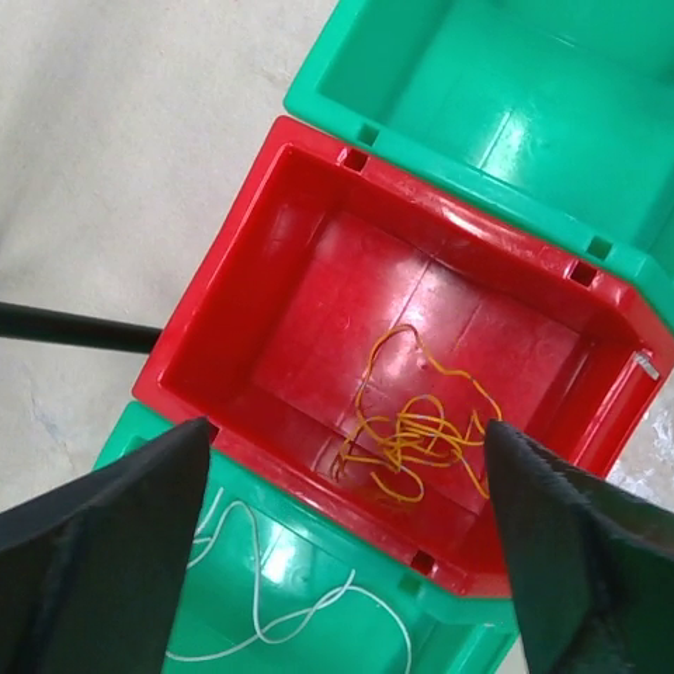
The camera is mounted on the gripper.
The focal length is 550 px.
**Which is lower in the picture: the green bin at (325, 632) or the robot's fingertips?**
the green bin at (325, 632)

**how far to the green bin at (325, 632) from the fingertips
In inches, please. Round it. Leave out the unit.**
7

